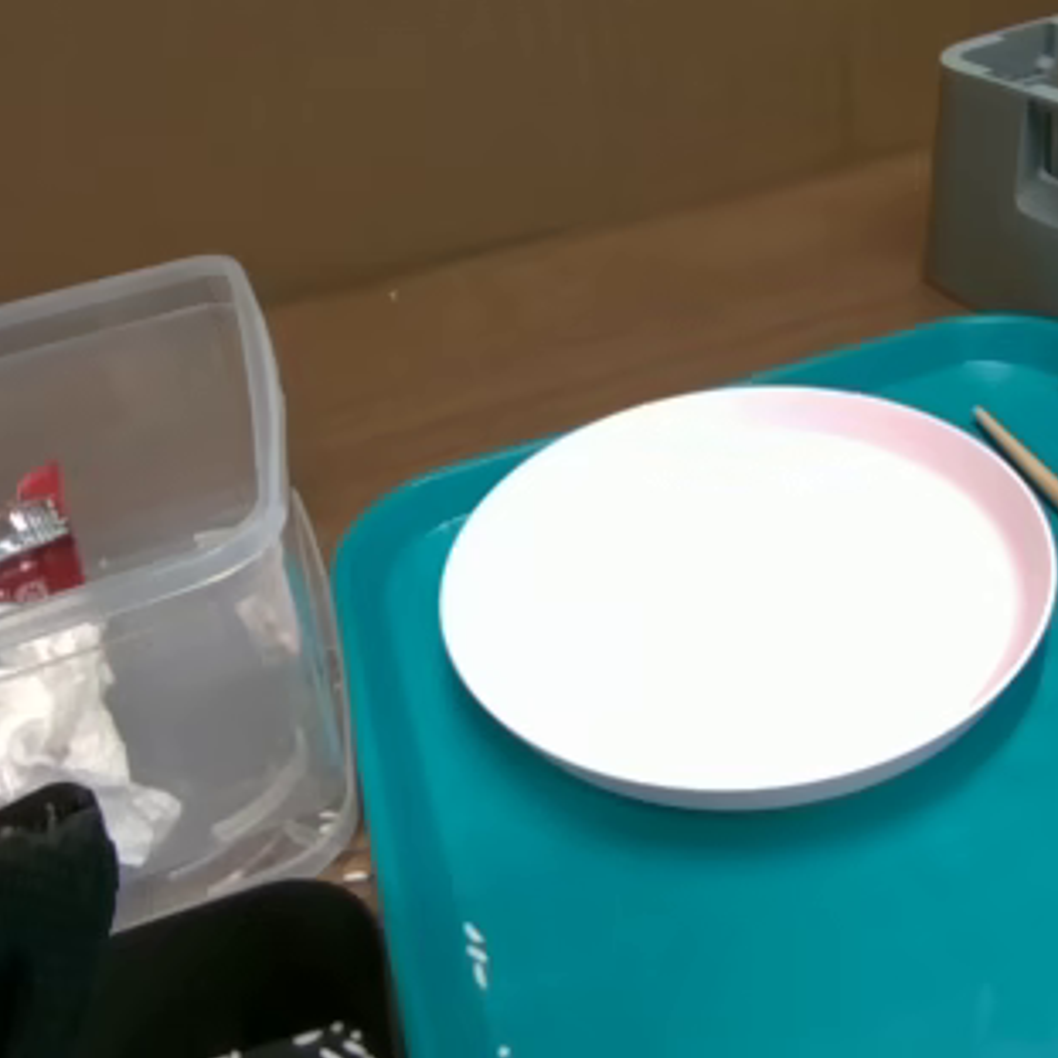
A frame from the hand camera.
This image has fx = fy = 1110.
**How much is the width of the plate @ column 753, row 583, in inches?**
approximately 7.2in

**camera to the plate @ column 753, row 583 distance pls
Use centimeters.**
approximately 34.6cm

